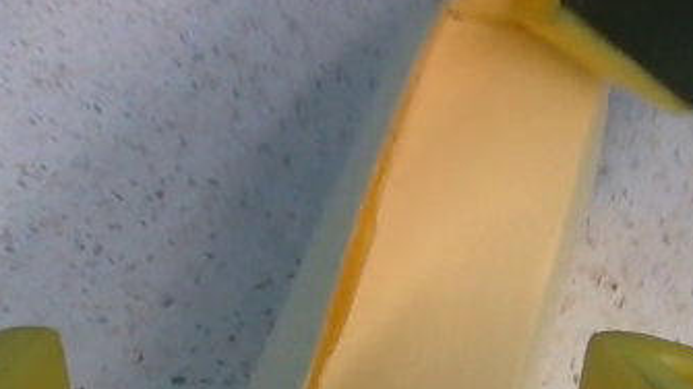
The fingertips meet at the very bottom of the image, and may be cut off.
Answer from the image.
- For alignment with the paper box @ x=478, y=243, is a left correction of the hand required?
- No.
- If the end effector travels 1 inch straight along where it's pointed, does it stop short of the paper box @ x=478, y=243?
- Yes.
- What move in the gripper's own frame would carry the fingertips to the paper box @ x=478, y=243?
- 3.1 cm right; 2.9 cm down; 6.0 cm forward.
